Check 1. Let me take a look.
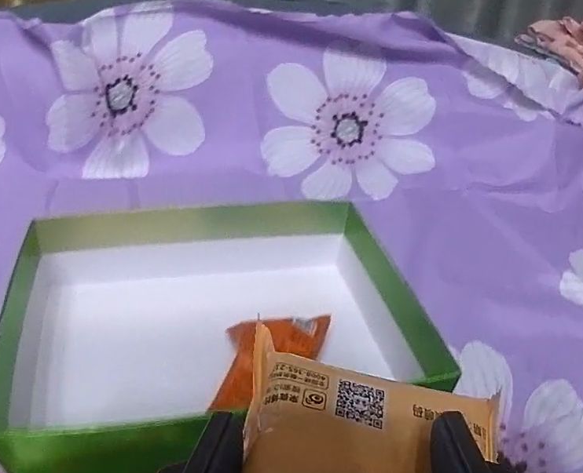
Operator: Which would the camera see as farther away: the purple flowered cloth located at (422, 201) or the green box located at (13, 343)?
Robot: the purple flowered cloth
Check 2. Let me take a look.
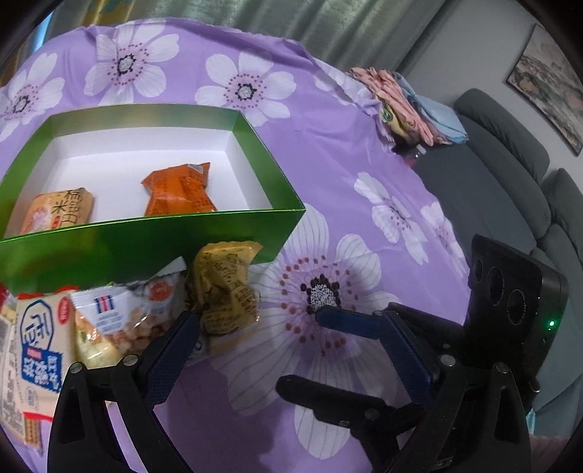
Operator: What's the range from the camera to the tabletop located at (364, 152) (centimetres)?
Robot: 59.1 cm
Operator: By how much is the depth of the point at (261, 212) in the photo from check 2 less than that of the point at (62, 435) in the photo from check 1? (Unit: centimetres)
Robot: 5.2 cm
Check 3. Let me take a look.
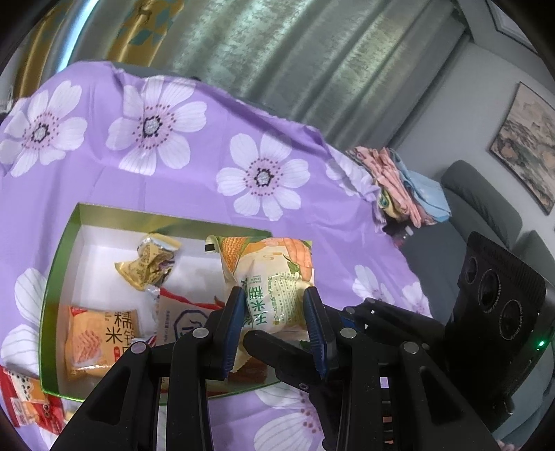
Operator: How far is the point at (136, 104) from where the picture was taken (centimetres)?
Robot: 29.0 cm
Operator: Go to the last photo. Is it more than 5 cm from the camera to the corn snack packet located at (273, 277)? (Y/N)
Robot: Y
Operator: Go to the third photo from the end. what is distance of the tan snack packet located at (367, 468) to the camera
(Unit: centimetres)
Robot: 10.7 cm
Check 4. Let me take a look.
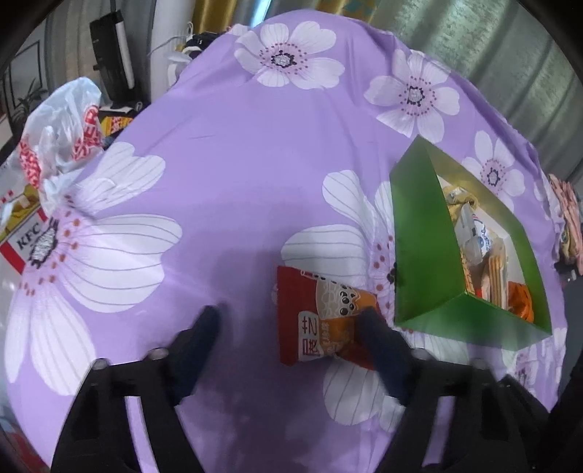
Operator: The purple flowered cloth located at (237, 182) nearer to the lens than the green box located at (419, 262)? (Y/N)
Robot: N
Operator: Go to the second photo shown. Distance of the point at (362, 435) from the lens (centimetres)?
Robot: 6.8 cm
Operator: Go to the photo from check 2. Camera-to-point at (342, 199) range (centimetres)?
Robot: 34.9 cm
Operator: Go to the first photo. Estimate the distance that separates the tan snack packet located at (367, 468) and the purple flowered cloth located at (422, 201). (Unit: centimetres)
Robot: 48.2 cm
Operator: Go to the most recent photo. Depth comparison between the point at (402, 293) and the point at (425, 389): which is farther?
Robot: the point at (402, 293)
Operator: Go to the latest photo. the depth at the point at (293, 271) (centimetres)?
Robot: 13.8 cm
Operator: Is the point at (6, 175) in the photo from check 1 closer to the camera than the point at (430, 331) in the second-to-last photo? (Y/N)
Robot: N
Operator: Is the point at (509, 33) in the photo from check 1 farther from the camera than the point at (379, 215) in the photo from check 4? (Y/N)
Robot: Y
